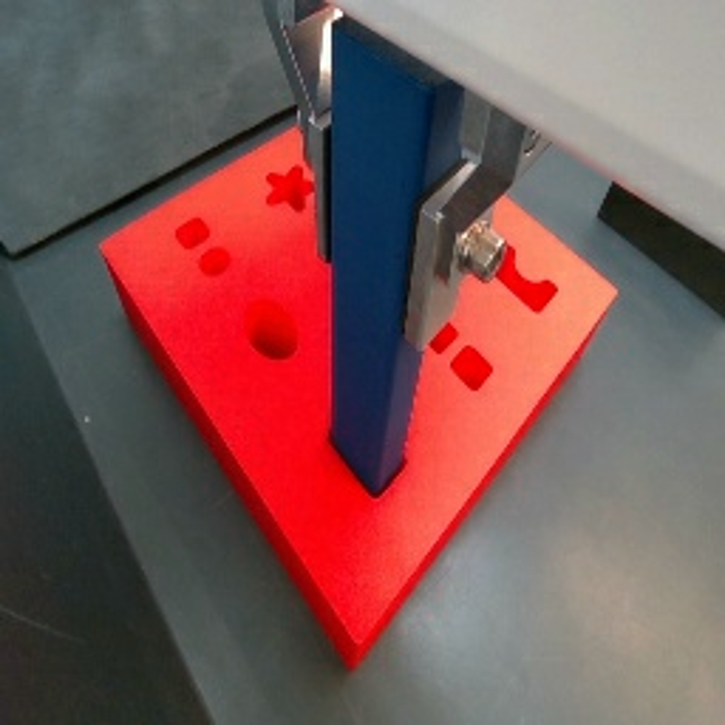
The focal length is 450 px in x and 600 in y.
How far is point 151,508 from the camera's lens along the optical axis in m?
0.24

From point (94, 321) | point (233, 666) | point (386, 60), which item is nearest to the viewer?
point (386, 60)

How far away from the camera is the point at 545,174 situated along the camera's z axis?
1.351ft

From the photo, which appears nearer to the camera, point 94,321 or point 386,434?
point 386,434

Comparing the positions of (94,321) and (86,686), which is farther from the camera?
(94,321)

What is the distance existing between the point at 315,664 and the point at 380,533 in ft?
0.21

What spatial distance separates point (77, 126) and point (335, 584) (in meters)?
0.32

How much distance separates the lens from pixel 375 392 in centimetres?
16.7

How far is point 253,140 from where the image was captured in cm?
40.4

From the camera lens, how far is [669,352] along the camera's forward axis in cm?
32.1

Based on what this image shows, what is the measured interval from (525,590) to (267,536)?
0.456 feet

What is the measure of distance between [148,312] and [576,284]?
253 millimetres

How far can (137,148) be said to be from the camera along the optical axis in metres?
0.35

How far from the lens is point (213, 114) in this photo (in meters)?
0.38

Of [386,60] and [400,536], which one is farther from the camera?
[400,536]

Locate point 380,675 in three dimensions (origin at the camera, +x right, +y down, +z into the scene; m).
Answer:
(0.013, 0.113, 0.214)

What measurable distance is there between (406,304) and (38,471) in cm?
17.6

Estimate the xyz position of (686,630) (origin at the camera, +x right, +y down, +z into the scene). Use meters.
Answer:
(0.176, 0.105, 0.232)

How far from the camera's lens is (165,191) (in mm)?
364

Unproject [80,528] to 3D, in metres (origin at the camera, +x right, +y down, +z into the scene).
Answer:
(-0.126, 0.056, 0.202)

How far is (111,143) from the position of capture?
1.121ft

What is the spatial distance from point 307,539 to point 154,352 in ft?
0.47

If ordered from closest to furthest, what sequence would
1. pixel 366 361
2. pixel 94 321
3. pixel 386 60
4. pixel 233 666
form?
pixel 386 60 → pixel 366 361 → pixel 233 666 → pixel 94 321
